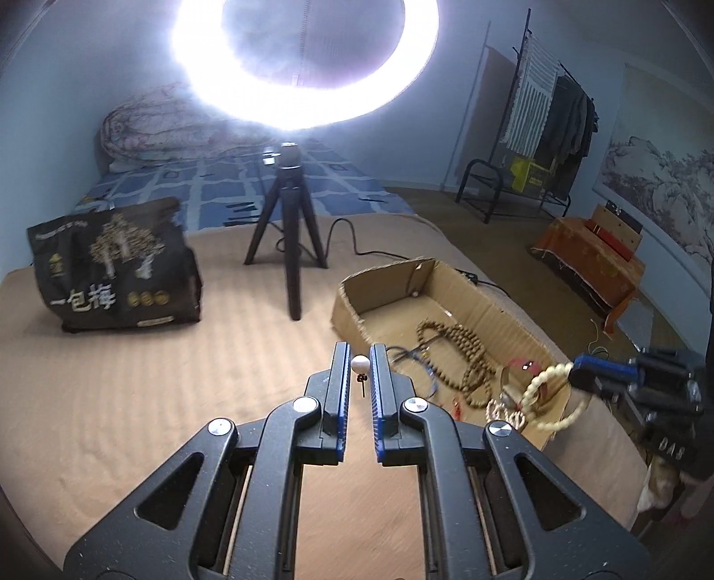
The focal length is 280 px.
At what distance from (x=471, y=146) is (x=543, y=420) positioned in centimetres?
219.1

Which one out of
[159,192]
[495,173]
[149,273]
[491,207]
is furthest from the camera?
[495,173]

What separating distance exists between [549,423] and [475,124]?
2209 mm

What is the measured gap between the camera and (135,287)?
0.742 ft

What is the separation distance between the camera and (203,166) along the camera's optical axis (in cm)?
74.4

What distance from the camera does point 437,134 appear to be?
1720mm

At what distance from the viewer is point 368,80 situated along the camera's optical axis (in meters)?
0.224

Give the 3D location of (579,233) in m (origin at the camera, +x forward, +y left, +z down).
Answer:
(1.179, -1.265, -0.279)

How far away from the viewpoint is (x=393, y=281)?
1.146 feet

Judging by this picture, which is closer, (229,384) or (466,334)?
(229,384)

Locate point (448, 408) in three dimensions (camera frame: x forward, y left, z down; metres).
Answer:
(0.251, -0.094, 0.130)

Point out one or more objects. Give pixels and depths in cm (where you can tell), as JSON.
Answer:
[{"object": "clothes rack", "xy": [545, 130], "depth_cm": 153.6}, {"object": "orange covered box", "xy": [594, 263], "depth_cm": 109.6}, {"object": "black tripod", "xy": [290, 232], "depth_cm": 30.0}, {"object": "cardboard box", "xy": [353, 308]}, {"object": "white pearl earring", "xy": [359, 364], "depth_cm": 13.9}, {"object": "black printed bag", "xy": [116, 268]}]

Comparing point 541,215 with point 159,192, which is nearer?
point 159,192

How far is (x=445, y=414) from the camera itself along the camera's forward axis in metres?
0.074

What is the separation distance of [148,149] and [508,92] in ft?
8.120

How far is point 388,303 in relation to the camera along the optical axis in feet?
1.198

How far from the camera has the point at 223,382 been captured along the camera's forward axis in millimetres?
235

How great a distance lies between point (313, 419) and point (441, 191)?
2211 mm
